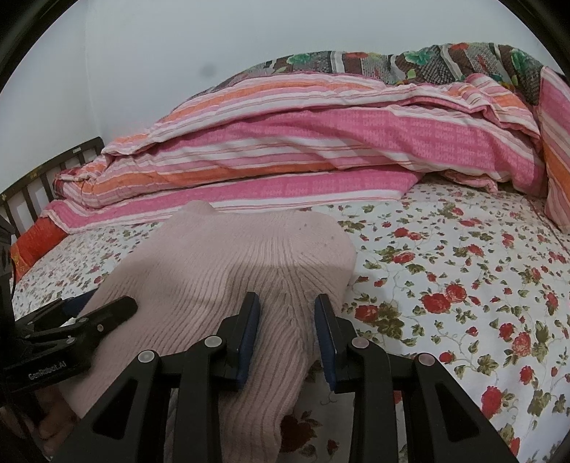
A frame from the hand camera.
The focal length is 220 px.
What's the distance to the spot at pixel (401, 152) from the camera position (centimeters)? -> approx. 29.2 centimeters
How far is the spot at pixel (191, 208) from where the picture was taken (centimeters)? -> approx. 28.4 centimeters
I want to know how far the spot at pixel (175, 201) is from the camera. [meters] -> approx. 0.428 meters
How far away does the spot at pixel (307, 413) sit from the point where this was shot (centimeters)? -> approx. 8.2 centimeters
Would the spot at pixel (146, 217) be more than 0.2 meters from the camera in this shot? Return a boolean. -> true
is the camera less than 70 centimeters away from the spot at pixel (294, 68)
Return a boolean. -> true
